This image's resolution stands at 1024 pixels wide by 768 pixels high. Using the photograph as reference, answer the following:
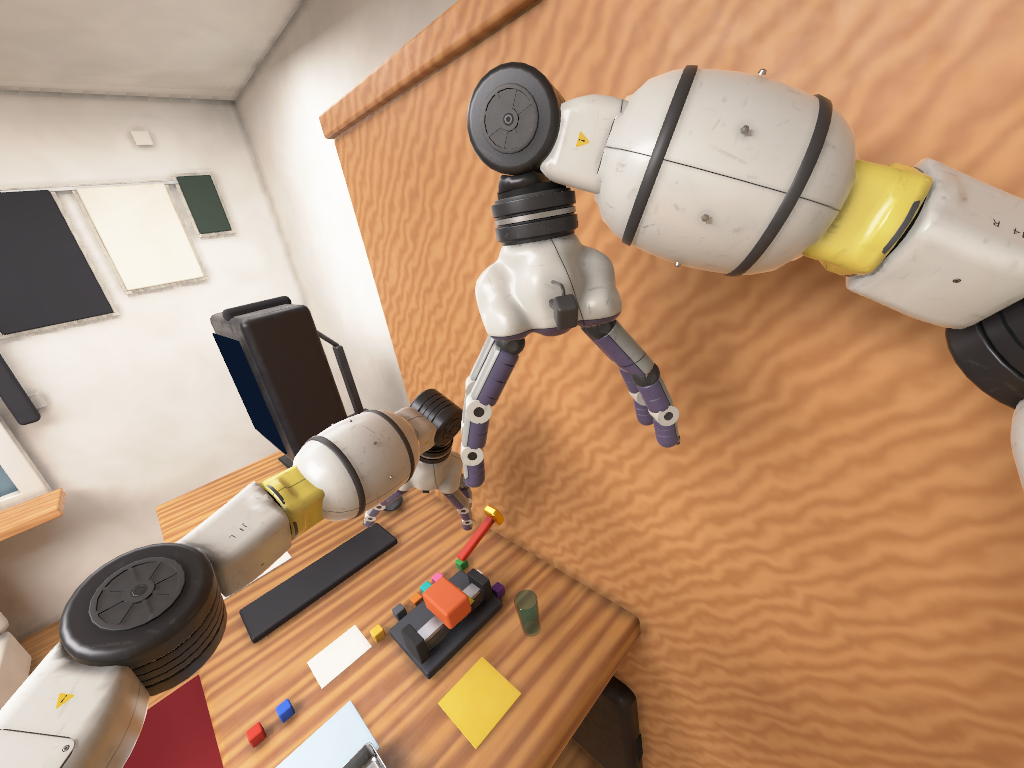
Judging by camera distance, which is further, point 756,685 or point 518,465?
point 518,465

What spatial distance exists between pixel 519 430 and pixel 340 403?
2.271ft

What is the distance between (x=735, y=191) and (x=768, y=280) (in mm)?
295

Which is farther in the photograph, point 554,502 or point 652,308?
point 554,502

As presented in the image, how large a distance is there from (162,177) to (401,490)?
9.280 feet

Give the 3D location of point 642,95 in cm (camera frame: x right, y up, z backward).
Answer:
(10.1, 22.2, -31.7)

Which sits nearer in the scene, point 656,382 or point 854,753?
point 656,382

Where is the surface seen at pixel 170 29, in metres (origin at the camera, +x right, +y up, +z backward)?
(-1.470, 1.526, -1.774)

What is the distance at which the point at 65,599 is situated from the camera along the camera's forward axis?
2425mm

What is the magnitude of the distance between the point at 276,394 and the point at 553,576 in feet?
3.201

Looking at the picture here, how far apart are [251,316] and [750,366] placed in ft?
4.150

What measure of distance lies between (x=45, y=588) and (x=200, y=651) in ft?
10.314

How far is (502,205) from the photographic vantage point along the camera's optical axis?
1.264 ft

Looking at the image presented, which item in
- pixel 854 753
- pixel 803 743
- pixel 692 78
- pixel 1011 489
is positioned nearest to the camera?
pixel 692 78

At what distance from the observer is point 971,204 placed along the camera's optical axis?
296 millimetres

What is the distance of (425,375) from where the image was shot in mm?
1286

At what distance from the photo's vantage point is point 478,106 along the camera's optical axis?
0.353 metres

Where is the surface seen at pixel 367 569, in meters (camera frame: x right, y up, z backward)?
(-0.454, -0.582, -1.294)

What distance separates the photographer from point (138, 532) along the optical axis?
2614mm

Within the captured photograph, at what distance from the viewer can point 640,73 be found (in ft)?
1.812

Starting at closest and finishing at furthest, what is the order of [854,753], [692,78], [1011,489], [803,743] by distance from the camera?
1. [692,78]
2. [1011,489]
3. [854,753]
4. [803,743]

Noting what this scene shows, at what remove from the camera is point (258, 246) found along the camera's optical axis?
111.74 inches

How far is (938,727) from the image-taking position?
1.968 feet
